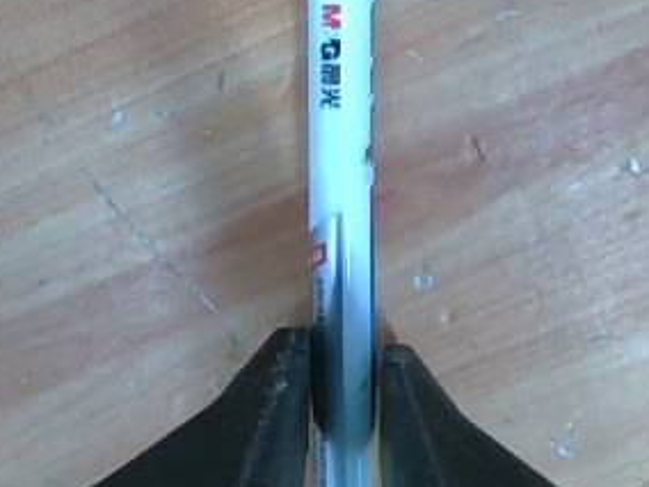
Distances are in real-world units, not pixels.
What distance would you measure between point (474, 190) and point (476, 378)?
0.033m

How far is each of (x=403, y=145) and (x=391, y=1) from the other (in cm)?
2.3

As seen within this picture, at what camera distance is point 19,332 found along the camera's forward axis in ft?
0.493

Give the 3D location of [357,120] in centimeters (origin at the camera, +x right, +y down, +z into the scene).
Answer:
(0.5, -1.9, 13.7)

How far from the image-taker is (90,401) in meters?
0.153

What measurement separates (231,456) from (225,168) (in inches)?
2.46

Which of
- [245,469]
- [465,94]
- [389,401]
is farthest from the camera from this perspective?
[465,94]

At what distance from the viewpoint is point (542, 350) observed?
0.500 feet

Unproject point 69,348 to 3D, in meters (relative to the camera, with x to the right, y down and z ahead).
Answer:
(-0.043, 0.018, 0.151)

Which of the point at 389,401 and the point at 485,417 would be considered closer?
the point at 389,401

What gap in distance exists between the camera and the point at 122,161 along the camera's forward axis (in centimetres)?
14.5

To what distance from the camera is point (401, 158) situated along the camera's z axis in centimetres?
14.5

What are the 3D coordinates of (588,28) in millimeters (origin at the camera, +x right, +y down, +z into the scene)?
(42, -34, 141)

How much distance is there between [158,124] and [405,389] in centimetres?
5.9

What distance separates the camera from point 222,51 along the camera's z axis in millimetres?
141

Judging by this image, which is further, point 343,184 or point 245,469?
point 343,184

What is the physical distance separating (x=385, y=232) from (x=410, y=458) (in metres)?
0.056

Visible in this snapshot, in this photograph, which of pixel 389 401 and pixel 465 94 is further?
pixel 465 94

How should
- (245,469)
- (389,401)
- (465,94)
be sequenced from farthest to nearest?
(465,94)
(389,401)
(245,469)

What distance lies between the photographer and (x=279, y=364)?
128 millimetres

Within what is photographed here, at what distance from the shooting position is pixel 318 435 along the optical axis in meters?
0.148

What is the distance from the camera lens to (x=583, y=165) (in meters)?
0.146

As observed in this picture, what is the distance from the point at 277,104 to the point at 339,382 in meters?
0.046
